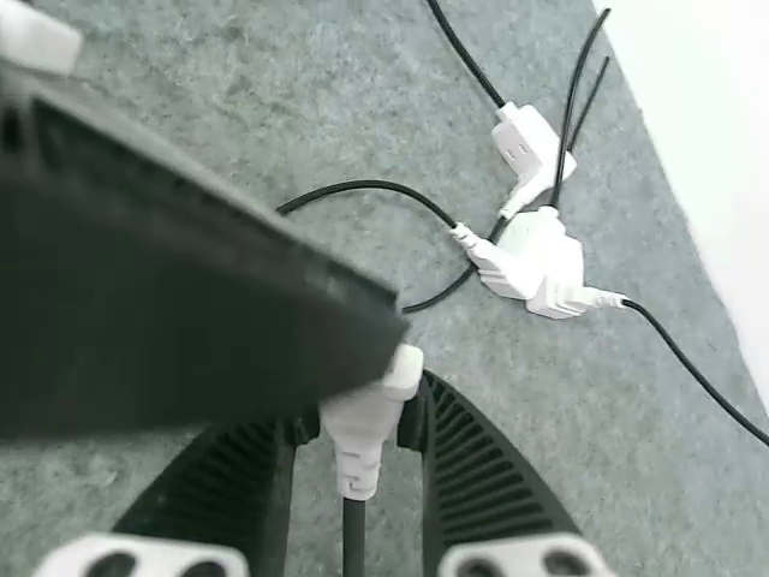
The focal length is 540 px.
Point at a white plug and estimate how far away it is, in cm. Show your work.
Pixel: (526, 141)
Edges: (522, 107), (532, 200)
Apparent size = √((532 − 522)² + (200 − 107)²) = 94 px
Real size ≈ 5.7 cm
Depth = focal length × real size / apparent size = 540 × 5.7 / 94 = 32.7 cm
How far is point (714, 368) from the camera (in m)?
0.42
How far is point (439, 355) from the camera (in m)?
0.29
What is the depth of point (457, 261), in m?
0.31
